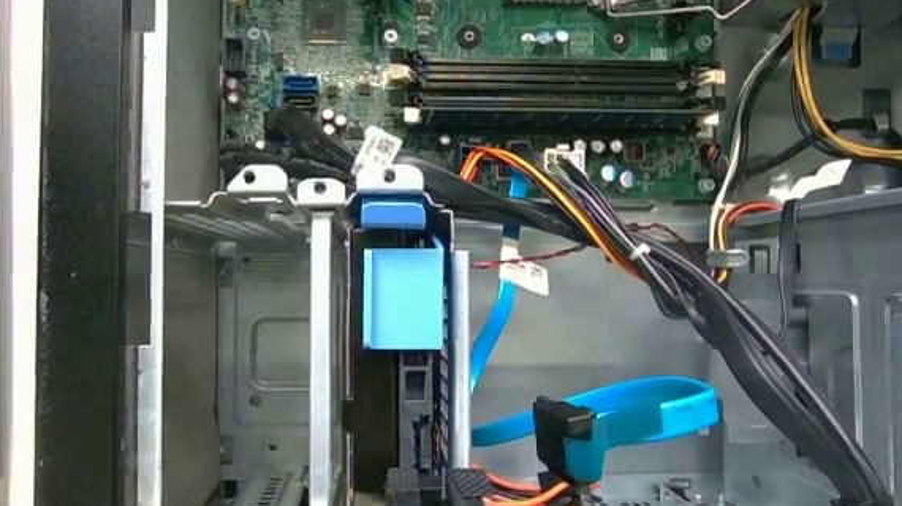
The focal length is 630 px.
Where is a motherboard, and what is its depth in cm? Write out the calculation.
Position in the image: (416, 3)
Endpoints: (225, 35), (714, 35)
Span in the image = 714 - 225 = 489 px
Real span ≈ 24.2 cm
Distance from the camera = focal length × real span / span in the image = 630 × 24.2 / 489 = 31.2 cm
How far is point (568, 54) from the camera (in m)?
0.309
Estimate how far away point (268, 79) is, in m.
0.304
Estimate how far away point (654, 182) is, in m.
0.309
